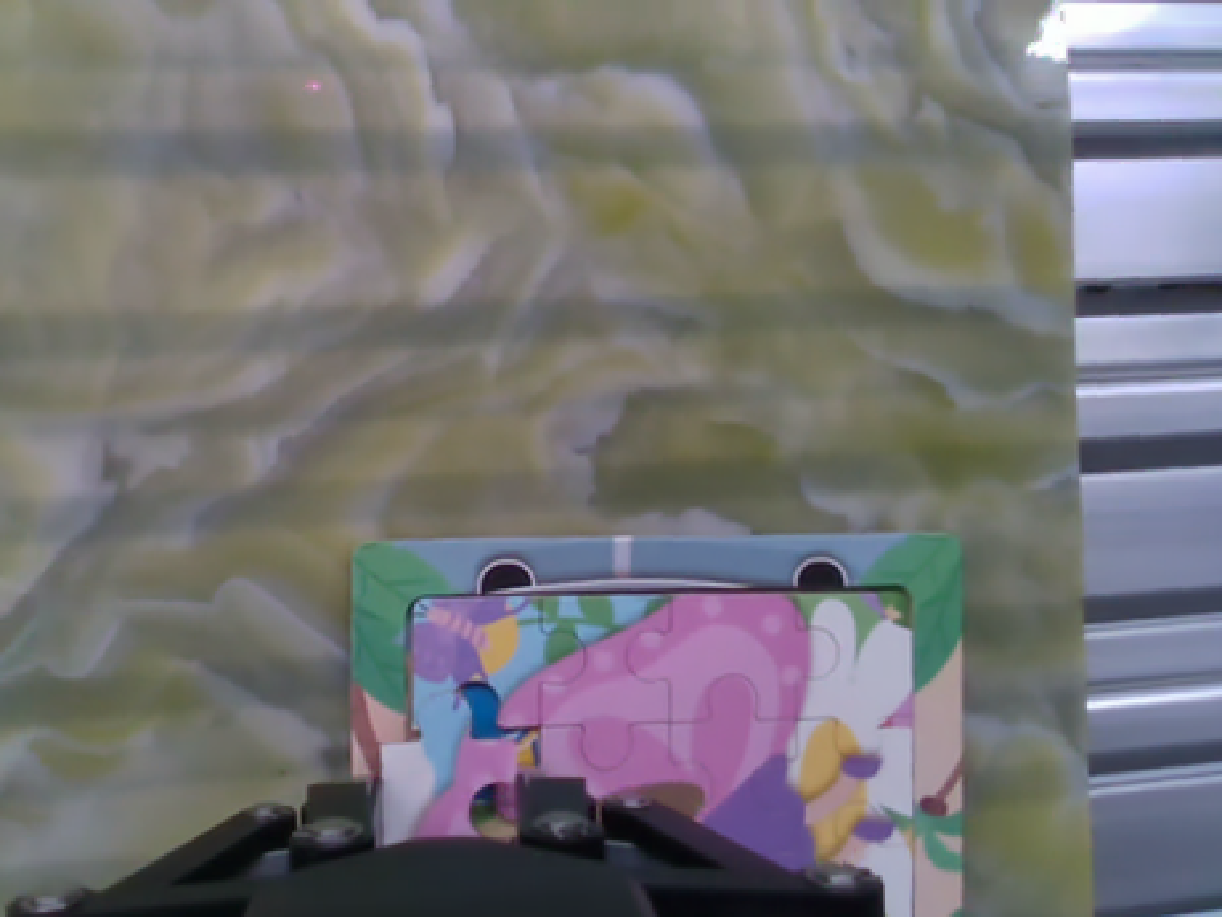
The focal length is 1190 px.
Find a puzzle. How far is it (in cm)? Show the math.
Location: (746, 698)
Endpoints: (353, 739), (958, 739)
Size in the image = 958 − 353 = 605 px
Actual size ≈ 14.6 cm
Distance from the camera = focal length × actual size / size in the image = 1190 × 14.6 / 605 = 28.7 cm
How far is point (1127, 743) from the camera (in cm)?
30.8
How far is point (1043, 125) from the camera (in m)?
0.300
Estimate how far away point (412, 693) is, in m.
0.270
